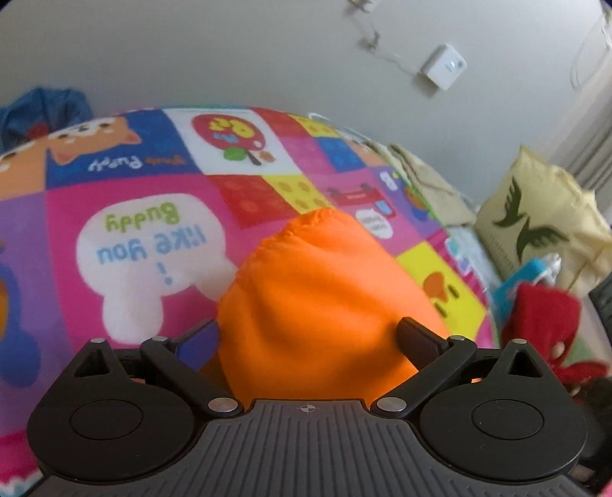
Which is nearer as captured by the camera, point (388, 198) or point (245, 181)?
point (245, 181)

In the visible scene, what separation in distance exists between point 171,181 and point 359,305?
9.61 inches

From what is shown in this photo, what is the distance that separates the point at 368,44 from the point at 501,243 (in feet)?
2.378

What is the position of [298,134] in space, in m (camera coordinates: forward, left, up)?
(0.507, 0.022, 0.224)

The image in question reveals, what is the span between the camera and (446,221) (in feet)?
2.118

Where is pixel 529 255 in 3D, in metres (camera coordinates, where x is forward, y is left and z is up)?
(0.631, -0.616, -0.004)

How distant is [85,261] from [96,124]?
222mm

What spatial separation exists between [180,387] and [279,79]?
83.3 cm

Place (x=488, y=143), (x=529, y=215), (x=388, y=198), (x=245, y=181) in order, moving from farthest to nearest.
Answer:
(x=488, y=143) > (x=529, y=215) > (x=388, y=198) > (x=245, y=181)

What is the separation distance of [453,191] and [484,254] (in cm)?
21.7

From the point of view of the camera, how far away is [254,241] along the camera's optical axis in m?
0.281

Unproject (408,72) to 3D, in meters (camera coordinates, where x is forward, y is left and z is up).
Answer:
(0.766, -0.323, 0.598)

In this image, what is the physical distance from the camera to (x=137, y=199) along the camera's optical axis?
232 millimetres

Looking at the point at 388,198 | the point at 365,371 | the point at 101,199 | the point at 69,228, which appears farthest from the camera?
the point at 388,198

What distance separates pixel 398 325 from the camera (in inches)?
4.93

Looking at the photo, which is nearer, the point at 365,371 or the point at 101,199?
the point at 365,371

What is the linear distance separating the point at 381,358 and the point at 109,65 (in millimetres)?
858

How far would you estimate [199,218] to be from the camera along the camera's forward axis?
0.263m

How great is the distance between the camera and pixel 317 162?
19.21 inches

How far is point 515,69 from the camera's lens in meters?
0.776

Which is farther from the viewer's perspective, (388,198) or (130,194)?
(388,198)

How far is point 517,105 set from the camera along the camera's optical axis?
36.68 inches

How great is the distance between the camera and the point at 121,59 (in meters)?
0.487
